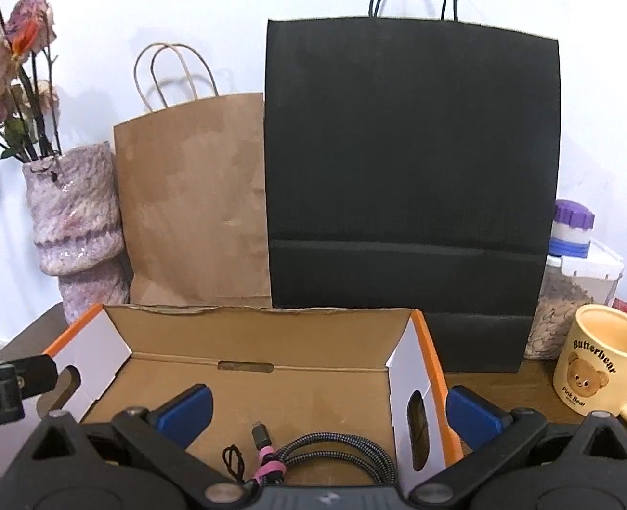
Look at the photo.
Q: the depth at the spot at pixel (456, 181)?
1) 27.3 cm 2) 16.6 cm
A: 1
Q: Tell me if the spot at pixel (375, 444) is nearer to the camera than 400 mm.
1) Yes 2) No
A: 1
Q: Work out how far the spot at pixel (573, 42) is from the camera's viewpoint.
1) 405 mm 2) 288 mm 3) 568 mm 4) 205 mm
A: 2
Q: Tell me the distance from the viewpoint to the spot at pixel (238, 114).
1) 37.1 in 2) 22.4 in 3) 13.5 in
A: 3
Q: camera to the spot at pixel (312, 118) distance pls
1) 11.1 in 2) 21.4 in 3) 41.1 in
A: 1
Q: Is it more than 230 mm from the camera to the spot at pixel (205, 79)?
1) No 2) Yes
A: 2
